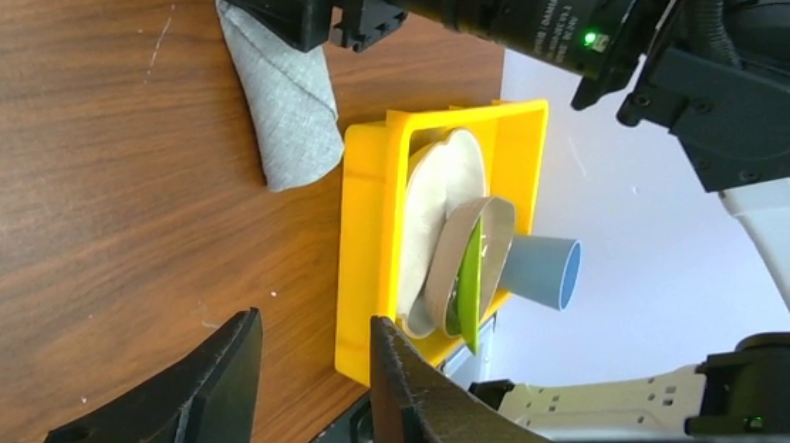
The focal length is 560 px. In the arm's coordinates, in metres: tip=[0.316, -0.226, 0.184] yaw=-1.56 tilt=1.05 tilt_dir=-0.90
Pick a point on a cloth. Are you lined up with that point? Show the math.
Cloth: pixel (286, 83)
Spot straight below the gripper: (9, 221)
Error right in the image ~ 0.147 m
Error up in the image ~ 0.057 m
Image right, in the arm's axes = (cos(yaw), sin(yaw)) = (cos(-1.56), sin(-1.56)) = (0.011, -1.000)
Image up, in the arm's axes = (-sin(yaw), cos(yaw)) = (1.000, 0.011)
Move = error right * image right + error up * image up = 0.147 * (0.011, -1.000) + 0.057 * (1.000, 0.011) = (0.059, -0.146) m
New position = tip + move = (0.316, -0.226) + (0.059, -0.146) = (0.375, -0.372) m
Distance to move = sqrt(0.059**2 + (-0.146)**2) = 0.157 m
Lined up (within 0.02 m)? 0.157 >= 0.02, so no
